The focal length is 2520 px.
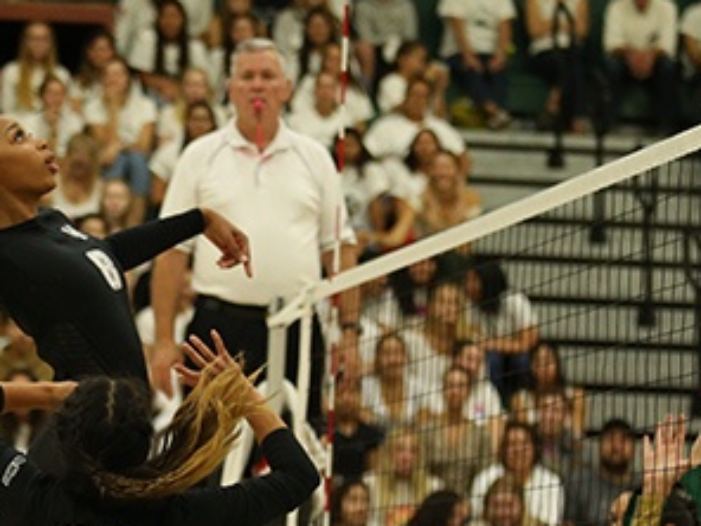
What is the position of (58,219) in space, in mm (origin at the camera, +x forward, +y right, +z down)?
(7522, -873, -132)

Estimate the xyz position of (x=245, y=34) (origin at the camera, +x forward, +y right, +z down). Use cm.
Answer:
(2041, -85, -184)

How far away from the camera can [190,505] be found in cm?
651

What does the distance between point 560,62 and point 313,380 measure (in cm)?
1227

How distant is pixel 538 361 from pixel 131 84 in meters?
6.46

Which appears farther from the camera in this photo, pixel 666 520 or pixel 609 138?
pixel 609 138

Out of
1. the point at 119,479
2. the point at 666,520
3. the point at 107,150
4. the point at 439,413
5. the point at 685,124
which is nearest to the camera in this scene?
the point at 119,479

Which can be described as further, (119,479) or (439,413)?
(439,413)

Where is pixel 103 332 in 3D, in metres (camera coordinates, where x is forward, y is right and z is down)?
(7.26, -0.71, 0.20)

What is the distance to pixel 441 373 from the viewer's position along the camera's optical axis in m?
14.7

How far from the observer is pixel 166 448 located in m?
6.48

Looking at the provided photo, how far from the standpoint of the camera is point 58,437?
6549 millimetres

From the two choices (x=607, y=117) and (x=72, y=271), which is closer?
(x=72, y=271)

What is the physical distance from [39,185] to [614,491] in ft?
25.5

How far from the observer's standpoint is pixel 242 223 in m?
9.94

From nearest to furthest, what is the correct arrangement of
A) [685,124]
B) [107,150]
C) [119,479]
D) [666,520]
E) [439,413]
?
[119,479]
[666,520]
[439,413]
[107,150]
[685,124]

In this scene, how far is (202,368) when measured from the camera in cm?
681

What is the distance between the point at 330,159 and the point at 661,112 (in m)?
11.8

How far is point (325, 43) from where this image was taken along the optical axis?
2031cm

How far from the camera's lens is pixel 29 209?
742cm

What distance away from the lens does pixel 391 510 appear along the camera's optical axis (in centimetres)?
1369

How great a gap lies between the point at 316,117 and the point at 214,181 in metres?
9.31

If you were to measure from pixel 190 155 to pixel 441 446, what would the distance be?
522 centimetres
